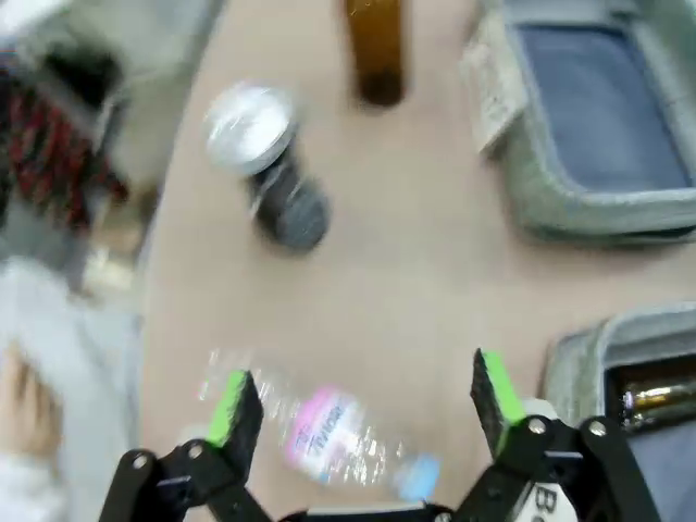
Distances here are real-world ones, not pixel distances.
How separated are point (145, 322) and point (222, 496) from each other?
286 mm

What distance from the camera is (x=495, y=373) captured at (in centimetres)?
12.2

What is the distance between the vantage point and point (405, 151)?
0.33 m

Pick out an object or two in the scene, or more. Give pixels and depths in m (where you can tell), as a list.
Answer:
- clear plastic bottle (326, 434)
- dark printed can (272, 163): 0.209 m

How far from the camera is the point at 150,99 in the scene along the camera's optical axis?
5.318ft

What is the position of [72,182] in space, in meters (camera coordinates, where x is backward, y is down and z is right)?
(-1.027, -0.273, -0.887)

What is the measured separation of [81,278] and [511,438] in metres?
1.75

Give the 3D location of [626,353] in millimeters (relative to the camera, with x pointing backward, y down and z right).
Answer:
(-224, 61, 196)

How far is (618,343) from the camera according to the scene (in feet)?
0.69

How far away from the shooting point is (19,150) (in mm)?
775

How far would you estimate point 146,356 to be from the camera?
309 mm

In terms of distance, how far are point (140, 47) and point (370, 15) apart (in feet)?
5.76

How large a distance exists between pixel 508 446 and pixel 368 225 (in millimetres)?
239

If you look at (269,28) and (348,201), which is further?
(269,28)

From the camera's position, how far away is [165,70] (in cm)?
159.2

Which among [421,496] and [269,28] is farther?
[269,28]

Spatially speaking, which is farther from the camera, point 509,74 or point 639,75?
point 639,75

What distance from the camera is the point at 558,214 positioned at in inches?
9.11
